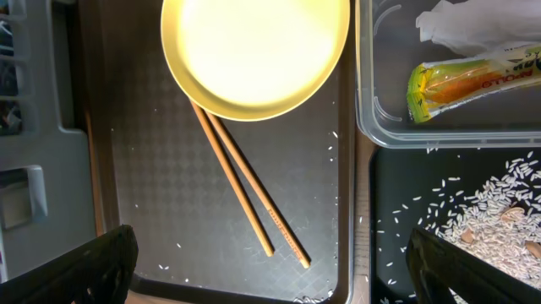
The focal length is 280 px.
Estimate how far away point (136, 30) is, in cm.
31.1
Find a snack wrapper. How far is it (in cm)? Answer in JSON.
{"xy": [450, 83], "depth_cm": 21.8}
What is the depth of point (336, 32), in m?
0.251
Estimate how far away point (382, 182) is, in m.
0.261
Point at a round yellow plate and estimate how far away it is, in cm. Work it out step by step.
Position in the image: (252, 50)
Opposite edges: (166, 60), (337, 60)
Apparent size = 337 - 166 = 171 px
Real size ≈ 17.2 cm
Distance = focal length × real size / apparent size = 280 × 17.2 / 171 = 28.2 cm
